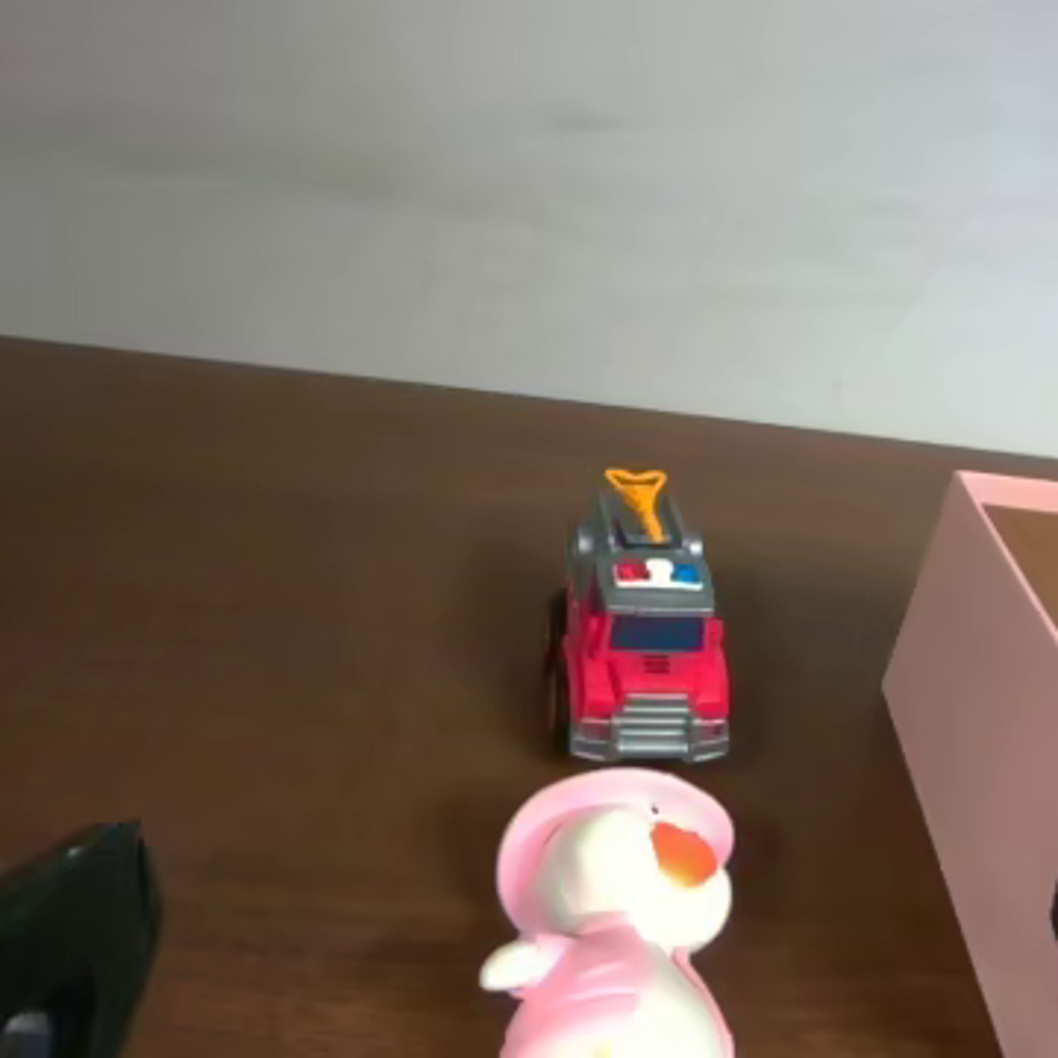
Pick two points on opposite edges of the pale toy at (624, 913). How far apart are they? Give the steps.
Physical size ≈ 5.8 cm
Opposite edges: (509, 913), (727, 913)
Size in pixels = 727 − 509 = 218 px
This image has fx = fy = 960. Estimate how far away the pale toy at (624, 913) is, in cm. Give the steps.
Distance from the camera = focal length × physical size ÷ size in pixels = 960 × 5.8 ÷ 218 = 25.5 cm
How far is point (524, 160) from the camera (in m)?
0.558
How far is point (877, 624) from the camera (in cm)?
44.2
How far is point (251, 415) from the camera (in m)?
0.564
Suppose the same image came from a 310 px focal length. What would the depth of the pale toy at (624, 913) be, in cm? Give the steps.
Distance from the camera = focal length × physical size ÷ size in pixels = 310 × 5.8 ÷ 218 = 8.2 cm
